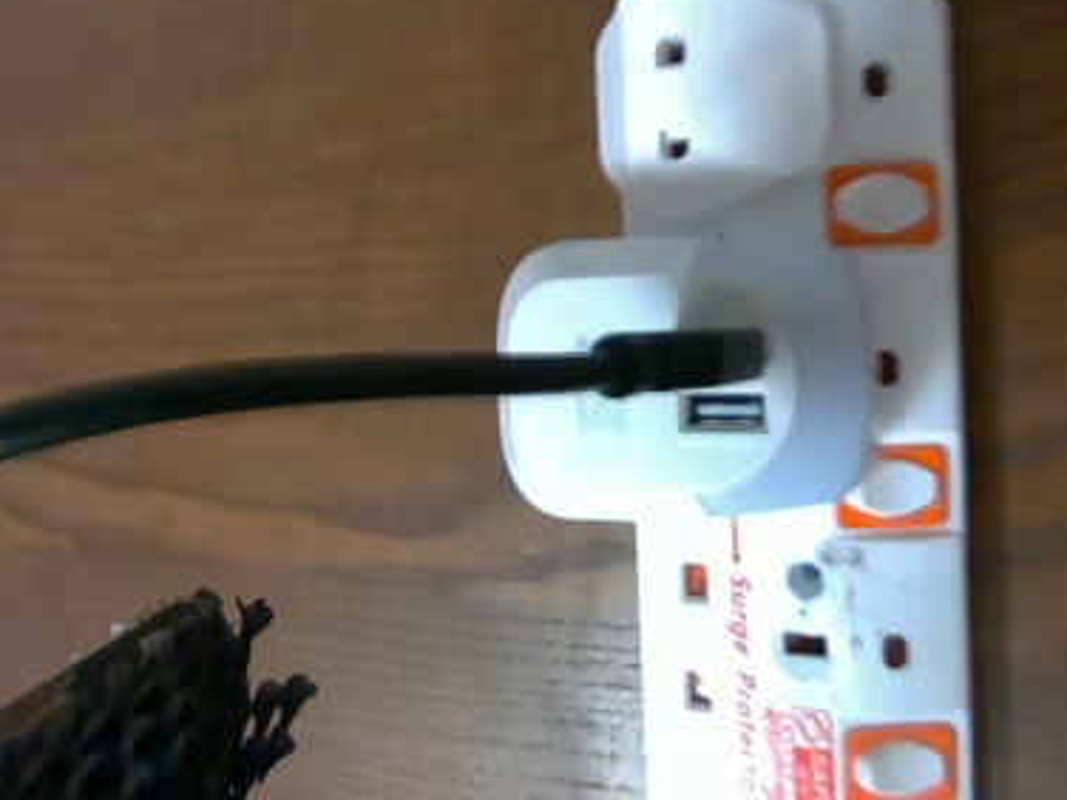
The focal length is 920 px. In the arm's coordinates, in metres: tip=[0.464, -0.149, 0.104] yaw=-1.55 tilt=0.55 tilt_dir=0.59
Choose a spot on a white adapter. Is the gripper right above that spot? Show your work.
White adapter: at (781, 478)
Where the gripper would land: (790, 525)
Offset right in the picture ≈ -0.001 m
Offset up in the picture ≈ 0.009 m
Picture right, in the arm's axes = (cos(yaw), sin(yaw)) = (cos(-1.55), sin(-1.55)) = (0.021, -1.000)
Picture up, in the arm's axes = (-sin(yaw), cos(yaw)) = (1.000, 0.021)
Move = offset right × picture right + offset up × picture up = -0.001 × (0.021, -1.000) + 0.009 × (1.000, 0.021) = (0.009, 0.001) m
New position = tip + move = (0.464, -0.149) + (0.009, 0.001) = (0.473, -0.148) m
Length of the move = √(0.009² + 0.001²) = 0.009 m
Lined up (within 0.02 m)? 0.009 < 0.02, so yes
